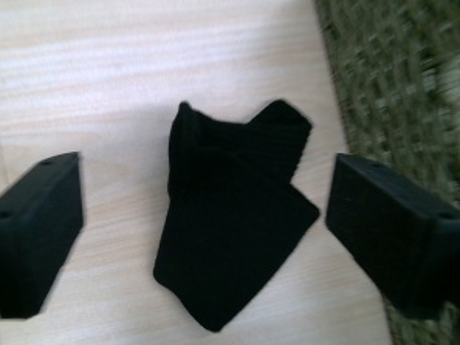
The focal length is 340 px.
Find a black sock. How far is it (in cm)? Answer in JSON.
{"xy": [240, 218], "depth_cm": 18.7}
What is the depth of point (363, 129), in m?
0.184
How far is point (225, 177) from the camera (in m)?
0.187
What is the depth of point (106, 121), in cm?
18.8
